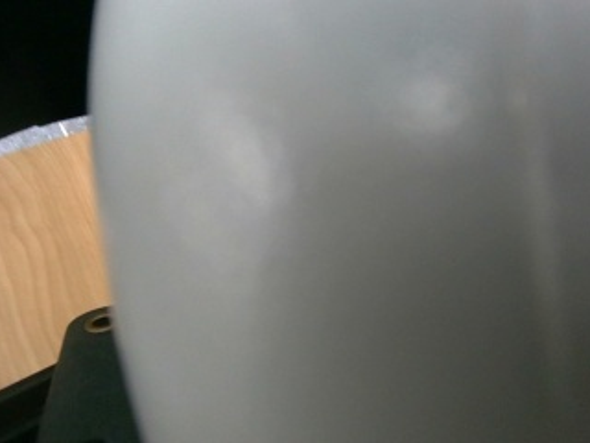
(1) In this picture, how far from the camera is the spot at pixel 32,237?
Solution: The depth is 387 millimetres.
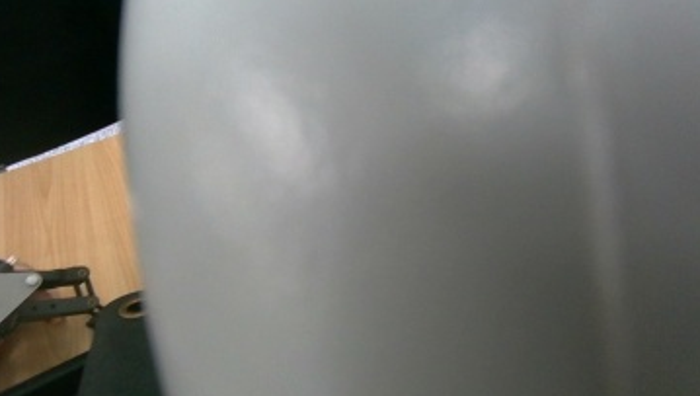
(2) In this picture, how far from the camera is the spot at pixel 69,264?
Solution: The depth is 371 millimetres.
